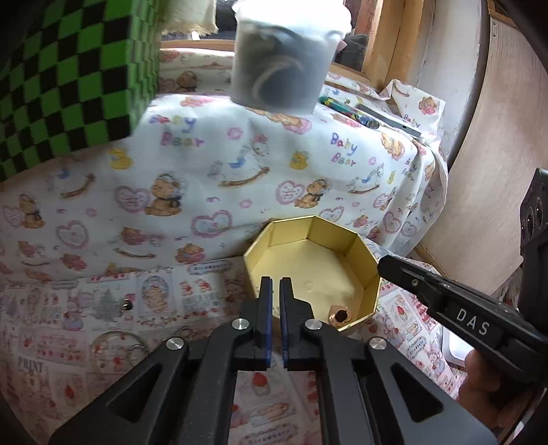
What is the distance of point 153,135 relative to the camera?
106 millimetres

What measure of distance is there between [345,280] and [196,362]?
0.613ft

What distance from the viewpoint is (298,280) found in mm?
208

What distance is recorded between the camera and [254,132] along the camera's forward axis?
134 mm

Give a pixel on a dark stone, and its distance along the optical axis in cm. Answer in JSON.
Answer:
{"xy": [340, 314], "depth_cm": 18.3}

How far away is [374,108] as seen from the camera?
0.761 feet

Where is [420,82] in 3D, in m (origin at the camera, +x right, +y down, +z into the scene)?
(0.274, -0.271, 0.246)

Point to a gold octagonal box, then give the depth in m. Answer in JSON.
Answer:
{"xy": [367, 274], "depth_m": 0.199}

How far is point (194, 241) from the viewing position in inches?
7.29

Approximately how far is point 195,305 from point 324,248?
6.09 inches

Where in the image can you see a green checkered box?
[65, 76]

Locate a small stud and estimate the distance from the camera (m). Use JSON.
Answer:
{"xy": [127, 305], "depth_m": 0.152}

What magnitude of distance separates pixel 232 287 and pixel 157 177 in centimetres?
12.1

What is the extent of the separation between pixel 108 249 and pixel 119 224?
0.116ft

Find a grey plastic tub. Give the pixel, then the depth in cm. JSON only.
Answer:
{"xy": [281, 68], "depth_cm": 12.1}

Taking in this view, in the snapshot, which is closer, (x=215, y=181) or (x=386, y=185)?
(x=215, y=181)

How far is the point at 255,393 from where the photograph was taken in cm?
12.5

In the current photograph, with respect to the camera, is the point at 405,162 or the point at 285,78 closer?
the point at 285,78

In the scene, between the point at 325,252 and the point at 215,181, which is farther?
the point at 325,252

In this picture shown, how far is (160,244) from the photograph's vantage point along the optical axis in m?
0.170

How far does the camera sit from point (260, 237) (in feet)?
0.634

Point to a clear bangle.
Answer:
(110, 346)

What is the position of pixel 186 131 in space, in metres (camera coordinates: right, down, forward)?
(-0.054, -0.061, 0.114)
